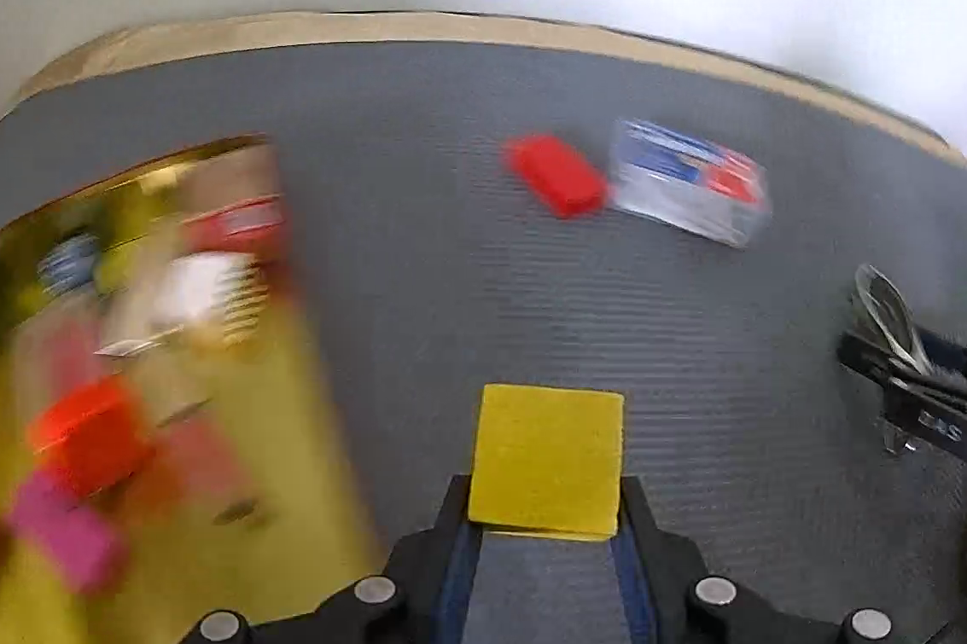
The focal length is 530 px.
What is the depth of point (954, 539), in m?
0.232
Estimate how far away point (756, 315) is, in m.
0.286
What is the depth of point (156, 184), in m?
0.214
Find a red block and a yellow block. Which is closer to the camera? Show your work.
Red block: pixel (550, 167), depth ~ 29.4 cm
Yellow block: pixel (550, 448), depth ~ 10.5 cm
Comparison: 10.5 < 29.4
Answer: yellow block
